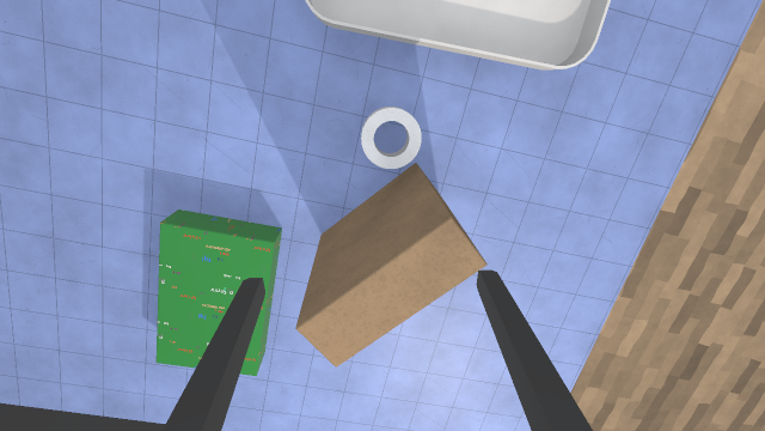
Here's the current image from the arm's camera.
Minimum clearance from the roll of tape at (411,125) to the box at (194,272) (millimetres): 114
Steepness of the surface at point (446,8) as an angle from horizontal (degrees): 0
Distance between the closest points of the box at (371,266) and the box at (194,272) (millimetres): 39
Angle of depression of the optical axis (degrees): 70
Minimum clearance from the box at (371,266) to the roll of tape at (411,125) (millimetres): 8
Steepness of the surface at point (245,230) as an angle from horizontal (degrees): 90
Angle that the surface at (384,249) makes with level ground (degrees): 90
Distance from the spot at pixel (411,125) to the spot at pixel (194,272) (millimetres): 242
